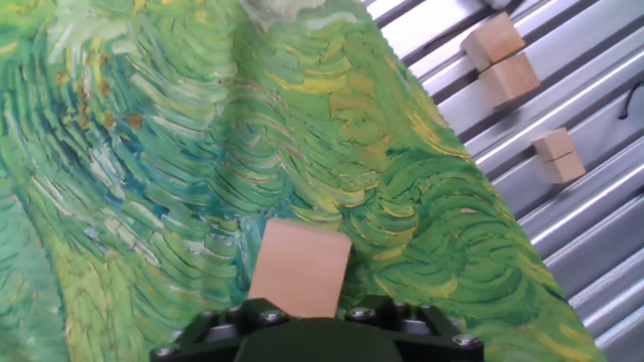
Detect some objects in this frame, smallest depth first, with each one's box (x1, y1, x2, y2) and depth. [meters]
1. wooden block: [249, 218, 351, 318]; 0.313 m
2. wooden block: [461, 12, 525, 72]; 0.355 m
3. wooden block: [479, 53, 540, 108]; 0.355 m
4. wooden block: [543, 152, 586, 184]; 0.364 m
5. wooden block: [532, 128, 575, 161]; 0.365 m
6. green painted cloth: [0, 0, 605, 362]; 0.371 m

